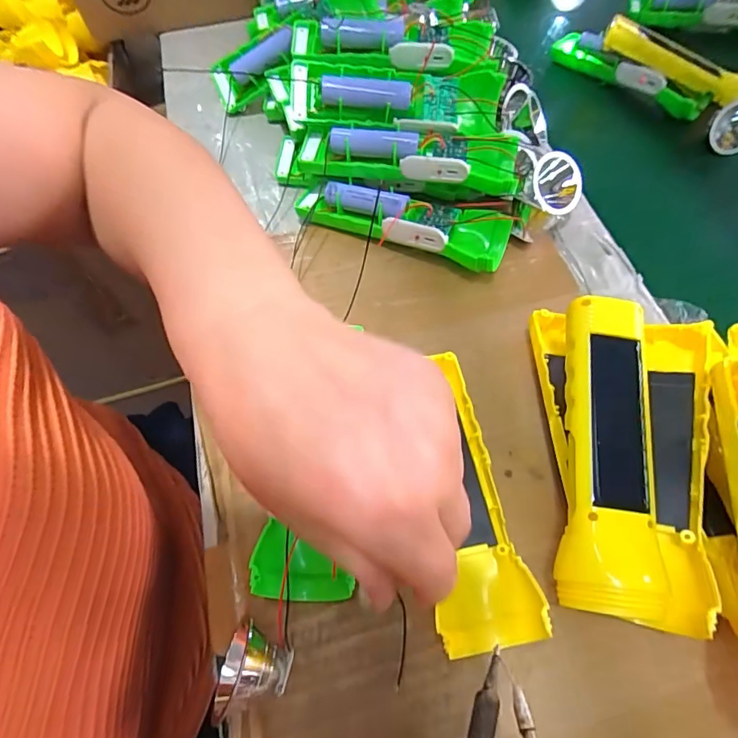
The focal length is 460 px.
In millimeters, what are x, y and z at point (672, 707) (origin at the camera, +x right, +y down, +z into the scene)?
(145, 161, 209)

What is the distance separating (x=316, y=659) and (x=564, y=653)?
124 millimetres

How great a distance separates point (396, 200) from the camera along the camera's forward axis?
342mm

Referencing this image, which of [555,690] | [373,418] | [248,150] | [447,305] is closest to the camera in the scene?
[373,418]

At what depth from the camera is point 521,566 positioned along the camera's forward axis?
0.222m

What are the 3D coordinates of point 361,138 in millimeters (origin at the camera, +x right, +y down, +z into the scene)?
(-4, -170, 348)

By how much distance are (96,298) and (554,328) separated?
54.1 centimetres

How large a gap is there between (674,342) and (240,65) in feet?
1.423

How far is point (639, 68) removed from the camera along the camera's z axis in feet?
1.427

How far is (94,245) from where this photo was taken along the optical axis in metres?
0.271

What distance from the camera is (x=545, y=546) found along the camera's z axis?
0.247 meters

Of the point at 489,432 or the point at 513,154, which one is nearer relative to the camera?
the point at 489,432

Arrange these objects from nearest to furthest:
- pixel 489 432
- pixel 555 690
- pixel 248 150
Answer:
pixel 555 690, pixel 489 432, pixel 248 150

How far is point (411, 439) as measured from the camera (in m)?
0.155

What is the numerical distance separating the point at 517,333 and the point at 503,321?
1.3 centimetres

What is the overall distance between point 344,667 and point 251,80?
475 mm

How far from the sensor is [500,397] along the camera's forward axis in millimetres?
295

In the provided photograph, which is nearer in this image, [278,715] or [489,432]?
[278,715]

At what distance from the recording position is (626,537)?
210 mm

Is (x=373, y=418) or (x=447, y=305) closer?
(x=373, y=418)

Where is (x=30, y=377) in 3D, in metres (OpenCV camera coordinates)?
(-0.151, 0.004, 0.214)

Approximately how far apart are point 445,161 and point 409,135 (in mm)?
37

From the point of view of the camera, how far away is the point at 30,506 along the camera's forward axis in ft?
0.612
